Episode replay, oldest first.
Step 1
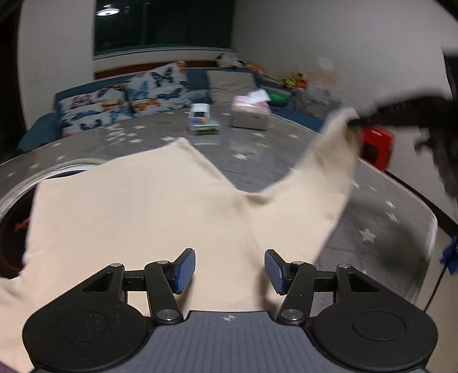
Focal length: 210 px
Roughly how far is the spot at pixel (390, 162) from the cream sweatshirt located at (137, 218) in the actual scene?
The distance from the spot at pixel (390, 162) to the cream sweatshirt located at (137, 218) is 216.5 cm.
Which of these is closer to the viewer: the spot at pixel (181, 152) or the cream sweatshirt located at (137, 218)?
Of the cream sweatshirt located at (137, 218) and the spot at pixel (181, 152), the one nearer the lens is the cream sweatshirt located at (137, 218).
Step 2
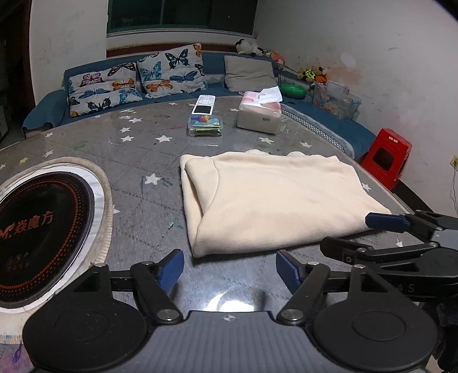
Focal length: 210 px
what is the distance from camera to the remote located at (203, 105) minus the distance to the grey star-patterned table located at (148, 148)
From the camera, the remote located at (203, 105) is more distant than the grey star-patterned table located at (148, 148) by 14.8 cm.
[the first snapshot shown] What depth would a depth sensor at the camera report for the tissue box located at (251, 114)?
Along the camera's viewing axis, the tissue box located at (251, 114) is 45.8 cm out.
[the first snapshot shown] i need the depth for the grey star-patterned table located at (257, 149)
The depth of the grey star-patterned table located at (257, 149) is 39.0 cm.
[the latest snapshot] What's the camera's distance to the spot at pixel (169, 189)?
Seen from the camera, the spot at pixel (169, 189) lies at a depth of 26.5 cm.
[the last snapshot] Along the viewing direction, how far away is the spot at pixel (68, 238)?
Relative to the camera, the spot at pixel (68, 238) sits at a depth of 19.2 cm.
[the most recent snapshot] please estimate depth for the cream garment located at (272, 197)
The distance between the lens and the cream garment located at (272, 197) is 23.6 cm.
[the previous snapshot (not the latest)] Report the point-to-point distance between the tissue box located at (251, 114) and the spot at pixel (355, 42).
Going straight from the tissue box located at (251, 114) to the spot at pixel (355, 42) covers 201.9 cm.
